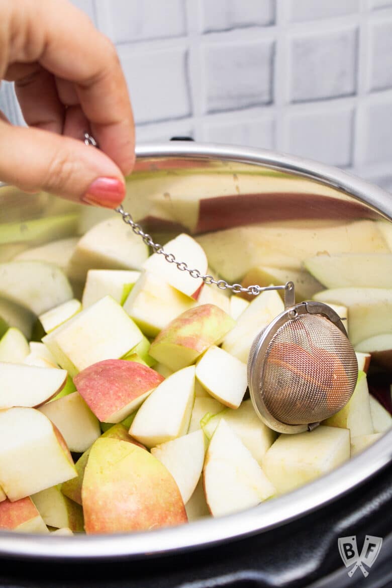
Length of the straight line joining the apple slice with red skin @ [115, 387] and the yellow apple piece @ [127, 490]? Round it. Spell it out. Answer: five centimetres
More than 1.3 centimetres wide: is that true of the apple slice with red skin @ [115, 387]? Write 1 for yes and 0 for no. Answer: 1
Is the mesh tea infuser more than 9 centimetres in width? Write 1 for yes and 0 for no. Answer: 0
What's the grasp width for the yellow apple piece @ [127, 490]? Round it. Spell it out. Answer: four centimetres
